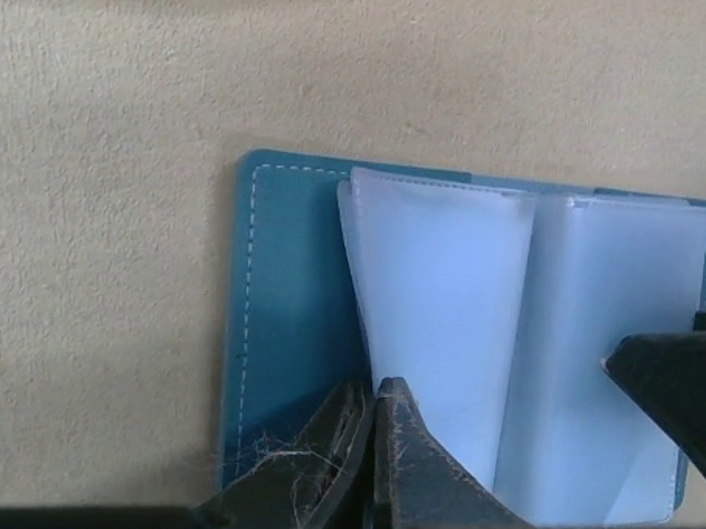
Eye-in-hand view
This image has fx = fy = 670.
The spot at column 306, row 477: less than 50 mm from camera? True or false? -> false
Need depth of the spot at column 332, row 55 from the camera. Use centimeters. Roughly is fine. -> approx. 15 cm
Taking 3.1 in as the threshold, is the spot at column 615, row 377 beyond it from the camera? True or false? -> true
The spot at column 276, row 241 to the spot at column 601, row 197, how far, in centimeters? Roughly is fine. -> approx. 9 cm
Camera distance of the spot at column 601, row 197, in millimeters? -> approx. 174 mm
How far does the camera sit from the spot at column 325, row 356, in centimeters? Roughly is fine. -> approx. 15 cm
